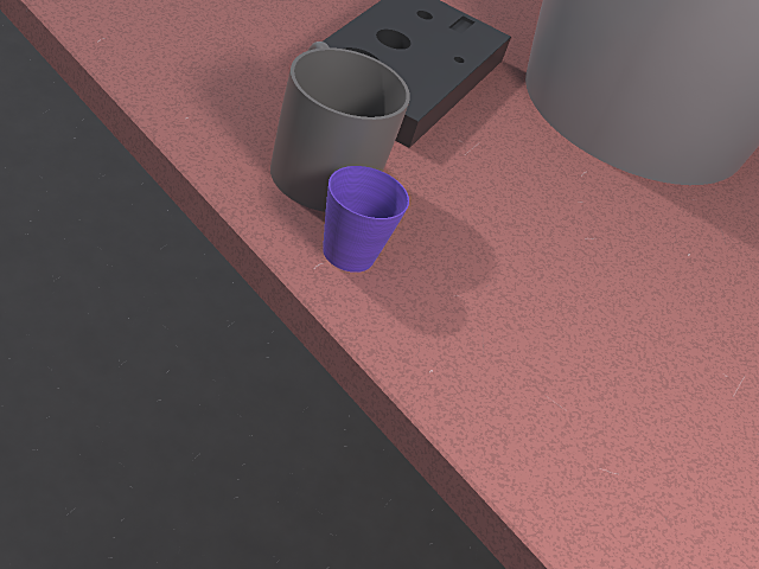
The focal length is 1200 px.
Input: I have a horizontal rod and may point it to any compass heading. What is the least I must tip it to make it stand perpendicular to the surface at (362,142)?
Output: 2°
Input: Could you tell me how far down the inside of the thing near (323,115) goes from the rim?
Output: 0.08 m
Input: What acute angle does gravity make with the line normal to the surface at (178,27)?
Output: 0°
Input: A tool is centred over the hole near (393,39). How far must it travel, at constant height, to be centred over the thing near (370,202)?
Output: 0.25 m
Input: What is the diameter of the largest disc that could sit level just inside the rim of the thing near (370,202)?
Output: 0.05 m
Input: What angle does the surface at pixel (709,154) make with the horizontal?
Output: 82°
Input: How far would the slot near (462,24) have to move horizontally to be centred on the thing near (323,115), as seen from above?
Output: 0.24 m
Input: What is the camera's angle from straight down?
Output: 50°
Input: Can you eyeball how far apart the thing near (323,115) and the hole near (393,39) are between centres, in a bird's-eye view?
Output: 0.18 m
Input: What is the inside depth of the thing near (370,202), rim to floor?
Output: 0.05 m
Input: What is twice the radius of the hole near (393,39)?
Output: 0.03 m
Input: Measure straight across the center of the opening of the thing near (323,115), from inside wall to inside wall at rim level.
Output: 0.08 m
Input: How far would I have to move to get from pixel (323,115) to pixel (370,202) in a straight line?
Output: 0.06 m
